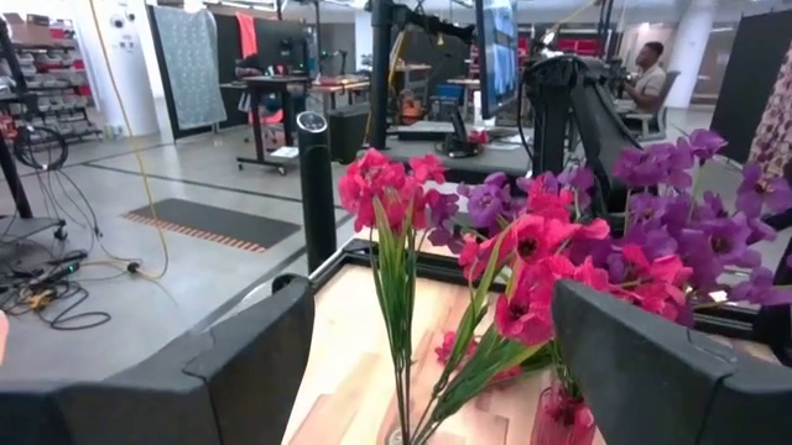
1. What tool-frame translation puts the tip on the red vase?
13.5 cm to the right, 23.1 cm down and 17.4 cm forward.
